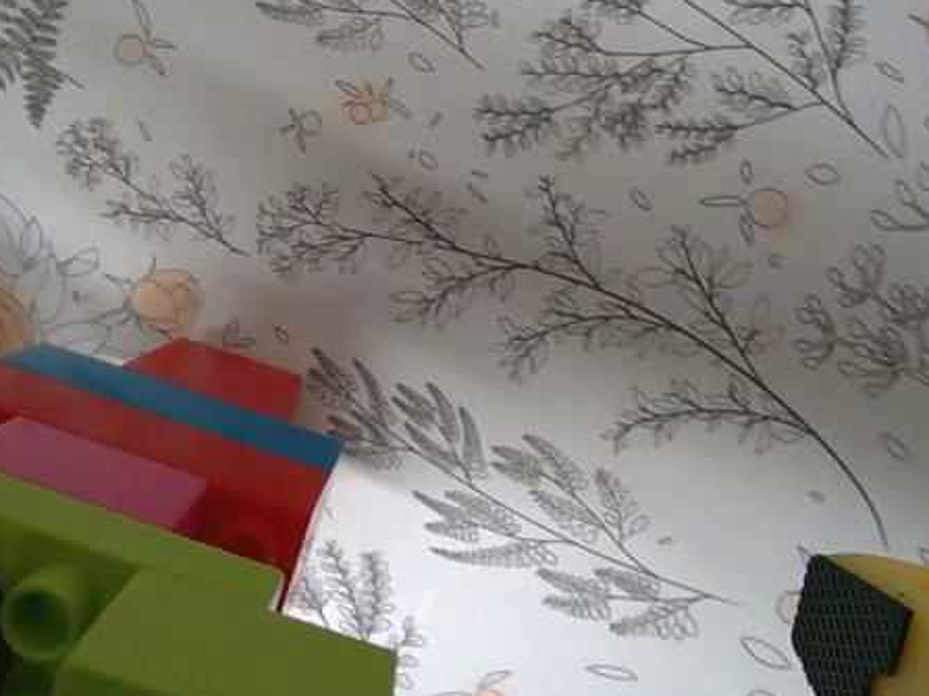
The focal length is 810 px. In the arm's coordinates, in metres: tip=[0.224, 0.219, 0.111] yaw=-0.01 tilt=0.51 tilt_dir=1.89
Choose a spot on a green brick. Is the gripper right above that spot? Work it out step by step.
Green brick: at (202, 690)
Going straight down, the gripper lands at: (405, 599)
Gap right in the picture ≈ -0.015 m
Gap up in the picture ≈ -0.001 m
Picture right, in the arm's axes = (cos(yaw), sin(yaw)) = (cos(-0.01), sin(-0.01)) = (1.000, -0.010)
Picture up, in the arm's axes = (-sin(yaw), cos(yaw)) = (0.010, 1.000)
Move = gap right × picture right + gap up × picture up = -0.015 × (1.000, -0.010) + (-0.001) × (0.010, 1.000) = (-0.015, -0.001) m
New position = tip + move = (0.224, 0.219) + (-0.015, -0.001) = (0.209, 0.218) m
Distance to move = √((-0.015)² + (-0.001)²) = 0.015 m
Lined up (within 0.02 m)? 0.015 < 0.02, so yes
